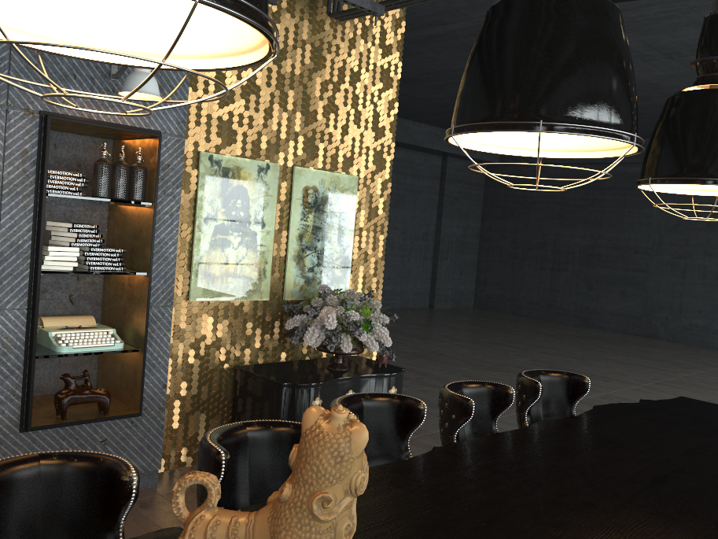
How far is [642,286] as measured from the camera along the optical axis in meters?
15.5

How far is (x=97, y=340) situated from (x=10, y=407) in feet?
2.07

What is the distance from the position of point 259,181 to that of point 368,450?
2712mm

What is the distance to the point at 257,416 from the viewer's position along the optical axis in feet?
16.8

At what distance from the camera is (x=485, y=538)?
2207mm

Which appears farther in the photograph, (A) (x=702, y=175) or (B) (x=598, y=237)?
(B) (x=598, y=237)

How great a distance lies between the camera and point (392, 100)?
6.27 metres

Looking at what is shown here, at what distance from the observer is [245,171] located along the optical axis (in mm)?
5208

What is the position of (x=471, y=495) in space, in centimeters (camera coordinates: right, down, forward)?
(41, 82, 256)

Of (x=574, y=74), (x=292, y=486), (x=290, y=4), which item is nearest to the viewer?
(x=292, y=486)

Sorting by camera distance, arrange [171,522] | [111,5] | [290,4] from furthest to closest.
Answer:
[290,4] → [171,522] → [111,5]

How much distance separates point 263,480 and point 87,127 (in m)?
2.63

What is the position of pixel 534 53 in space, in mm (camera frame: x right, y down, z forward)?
(502, -620, 1992)

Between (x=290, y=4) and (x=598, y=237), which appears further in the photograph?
(x=598, y=237)

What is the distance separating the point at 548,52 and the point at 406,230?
14.8 metres

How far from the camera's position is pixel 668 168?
3.12 m

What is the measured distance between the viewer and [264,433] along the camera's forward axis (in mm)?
2622

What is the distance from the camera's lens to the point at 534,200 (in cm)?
1739

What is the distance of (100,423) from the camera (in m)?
4.36

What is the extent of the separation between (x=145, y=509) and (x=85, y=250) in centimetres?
165

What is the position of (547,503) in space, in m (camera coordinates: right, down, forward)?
(0.69, 0.85, 2.55)

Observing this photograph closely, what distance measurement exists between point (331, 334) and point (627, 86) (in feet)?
11.8

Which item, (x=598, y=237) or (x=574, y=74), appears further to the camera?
(x=598, y=237)
